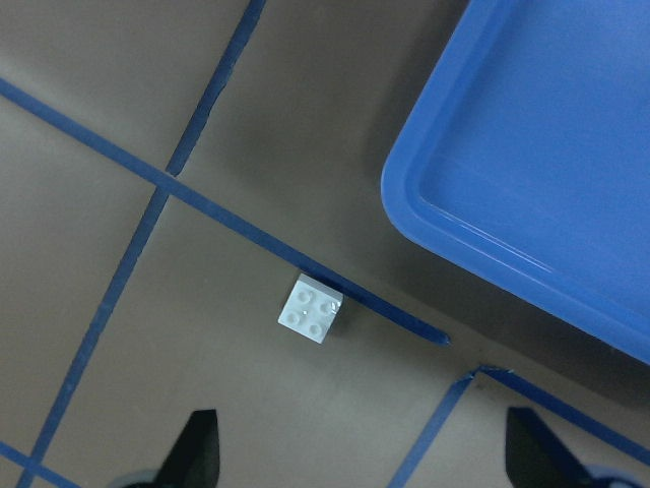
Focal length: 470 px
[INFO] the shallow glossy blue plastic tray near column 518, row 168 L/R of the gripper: right
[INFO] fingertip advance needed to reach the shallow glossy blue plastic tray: 13.0 centimetres
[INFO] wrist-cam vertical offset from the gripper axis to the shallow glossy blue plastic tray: up by 9.1 centimetres
